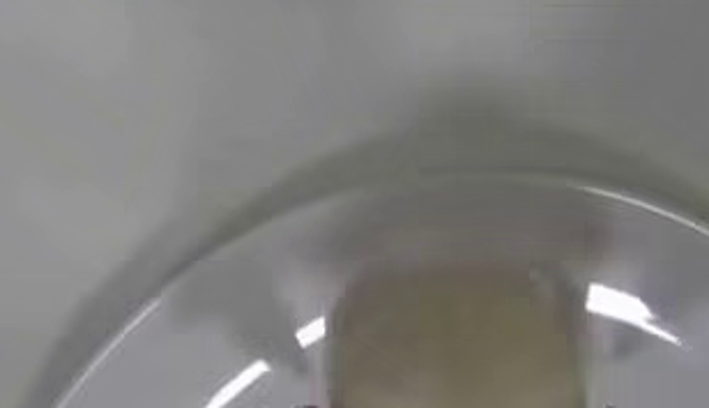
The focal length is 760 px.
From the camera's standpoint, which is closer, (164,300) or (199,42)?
(164,300)

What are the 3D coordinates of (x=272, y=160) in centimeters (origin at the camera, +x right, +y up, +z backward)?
(-2.7, 1.5, -26.2)

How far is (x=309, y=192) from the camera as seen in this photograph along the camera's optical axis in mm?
261

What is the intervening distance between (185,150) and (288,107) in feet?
0.125

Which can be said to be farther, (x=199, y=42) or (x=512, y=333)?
(x=199, y=42)

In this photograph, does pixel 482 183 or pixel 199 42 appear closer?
pixel 482 183

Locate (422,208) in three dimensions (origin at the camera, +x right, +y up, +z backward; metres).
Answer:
(0.022, -0.002, -0.242)

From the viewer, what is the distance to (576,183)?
9.44 inches

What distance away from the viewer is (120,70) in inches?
10.54

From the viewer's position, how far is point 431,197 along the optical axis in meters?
0.241

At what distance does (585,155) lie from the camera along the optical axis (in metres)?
0.258

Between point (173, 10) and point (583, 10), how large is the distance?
142mm

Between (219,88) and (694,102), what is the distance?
0.543 ft

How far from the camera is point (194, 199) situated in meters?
0.262

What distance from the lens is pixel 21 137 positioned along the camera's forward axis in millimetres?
266

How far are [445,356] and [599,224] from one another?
6.6cm

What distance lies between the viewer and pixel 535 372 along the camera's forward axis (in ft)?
0.803

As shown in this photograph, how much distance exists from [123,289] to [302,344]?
0.211ft

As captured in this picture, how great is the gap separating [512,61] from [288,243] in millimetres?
100

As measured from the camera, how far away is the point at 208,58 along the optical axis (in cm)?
26.7

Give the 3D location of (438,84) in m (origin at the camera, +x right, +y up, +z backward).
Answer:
(0.030, 0.041, -0.263)
